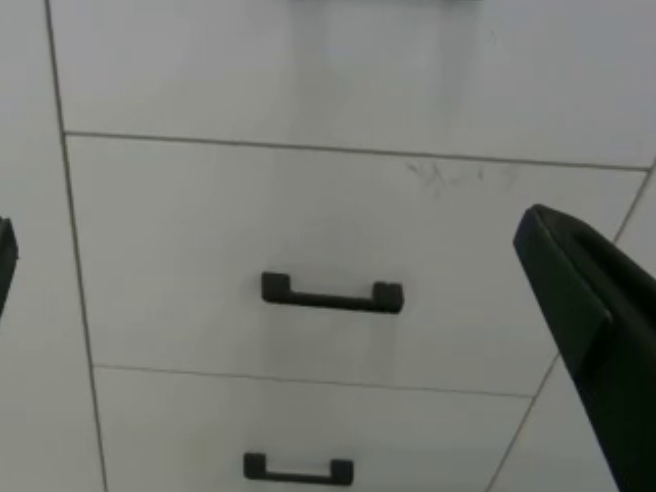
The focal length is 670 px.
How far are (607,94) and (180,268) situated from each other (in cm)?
29.2

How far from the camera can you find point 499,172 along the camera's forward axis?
1.498 ft

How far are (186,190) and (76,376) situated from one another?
8.38 inches

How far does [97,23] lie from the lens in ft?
1.248

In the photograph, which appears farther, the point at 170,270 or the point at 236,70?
the point at 170,270

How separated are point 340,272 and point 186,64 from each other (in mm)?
184

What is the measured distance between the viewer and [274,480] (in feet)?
1.988

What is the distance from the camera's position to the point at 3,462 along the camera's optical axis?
61.5cm

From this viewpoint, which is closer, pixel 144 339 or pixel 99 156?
pixel 99 156

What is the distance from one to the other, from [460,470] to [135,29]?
482 mm

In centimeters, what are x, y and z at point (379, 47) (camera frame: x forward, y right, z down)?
(40.2, 2.7, -11.2)

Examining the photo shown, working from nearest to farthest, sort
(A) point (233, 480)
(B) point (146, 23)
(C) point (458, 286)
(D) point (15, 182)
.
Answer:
(B) point (146, 23) → (D) point (15, 182) → (C) point (458, 286) → (A) point (233, 480)

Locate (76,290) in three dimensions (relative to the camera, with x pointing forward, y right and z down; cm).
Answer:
(49.4, -19.1, 3.4)

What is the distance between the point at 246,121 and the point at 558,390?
0.349 meters

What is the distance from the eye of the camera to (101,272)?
0.485 metres

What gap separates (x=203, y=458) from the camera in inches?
24.27

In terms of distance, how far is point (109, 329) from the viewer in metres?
0.519

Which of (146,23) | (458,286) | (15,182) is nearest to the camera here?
(146,23)

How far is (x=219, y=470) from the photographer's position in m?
0.628

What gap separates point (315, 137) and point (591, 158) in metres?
0.172

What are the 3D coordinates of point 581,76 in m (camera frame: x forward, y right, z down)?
(0.423, 0.142, -0.096)

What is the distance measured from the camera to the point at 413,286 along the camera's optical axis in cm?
50.9

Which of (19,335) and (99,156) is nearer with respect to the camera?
(99,156)
